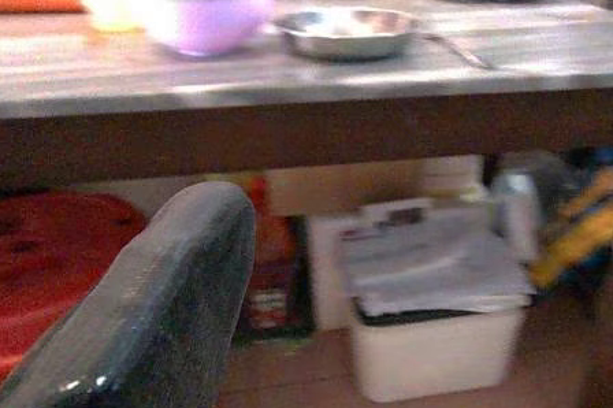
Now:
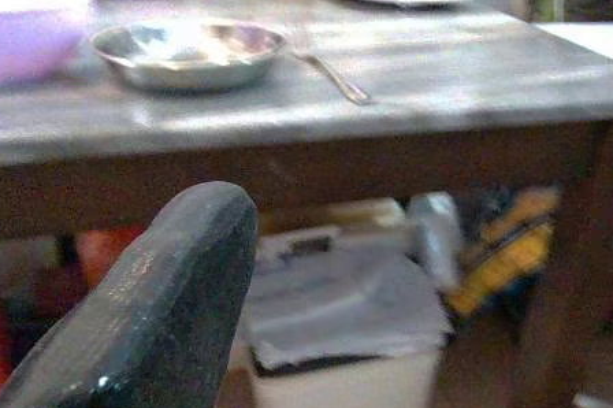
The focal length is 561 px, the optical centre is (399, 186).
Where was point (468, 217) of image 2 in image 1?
[547, 197]
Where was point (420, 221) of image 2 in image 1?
[503, 198]
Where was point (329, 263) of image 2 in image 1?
[421, 232]
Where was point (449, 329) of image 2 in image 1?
[532, 291]
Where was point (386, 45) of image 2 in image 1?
[492, 28]
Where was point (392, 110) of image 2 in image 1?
[509, 73]
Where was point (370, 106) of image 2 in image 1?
[491, 70]
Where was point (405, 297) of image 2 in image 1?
[491, 263]
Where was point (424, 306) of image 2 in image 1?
[508, 271]
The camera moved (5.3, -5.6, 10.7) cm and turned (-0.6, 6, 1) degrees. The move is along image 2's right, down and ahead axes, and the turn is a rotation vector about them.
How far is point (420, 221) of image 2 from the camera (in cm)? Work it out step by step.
Match in image 1: (503, 198)
Lens distortion: small
Corrected for the turn = (503, 198) rotated by (0.6, -6, -1) degrees = (443, 191)
Shift in y = 191 − 221 = -30 px
Pixels from centre = 191 − 186 = 5 px
Depth = (focal length × move down − pixels from centre × move ahead) ÷ shift = (561 × (-5.6) − 5 × 10.7) ÷ (-30) = (-3141.6 − 53.5) ÷ (-30) = -3195.1 ÷ (-30) = 106.5 cm
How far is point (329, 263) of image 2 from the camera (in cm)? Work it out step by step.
Match in image 1: (421, 232)
Lens distortion: small
Corrected for the turn = (421, 232) rotated by (0.6, -6, -1) degrees = (363, 226)
Shift in y = 226 − 263 = -37 px
Pixels from centre = 226 − 186 = 40 px
Depth = (focal length × move down − pixels from centre × move ahead) ÷ shift = (561 × (-5.6) − 40 × 10.7) ÷ (-37) = (-3141.6 − 428) ÷ (-37) = -3569.6 ÷ (-37) = 96.5 cm
